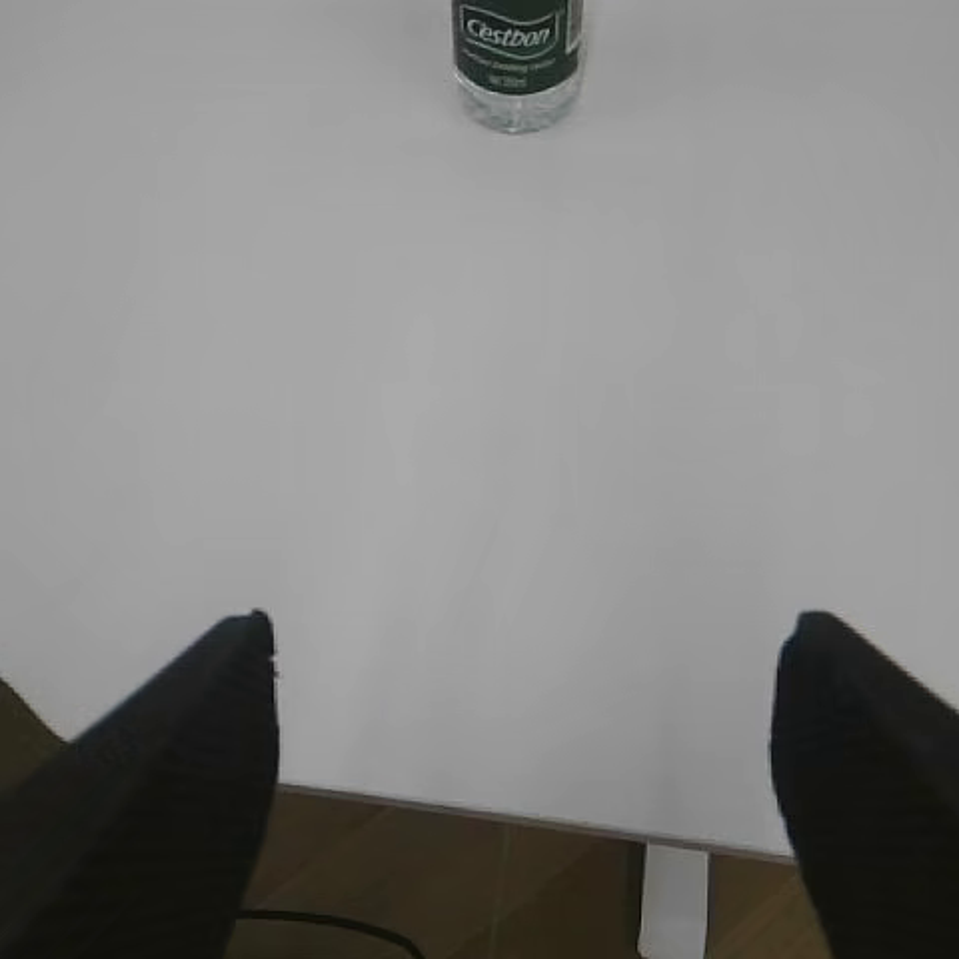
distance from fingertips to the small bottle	0.35 m.
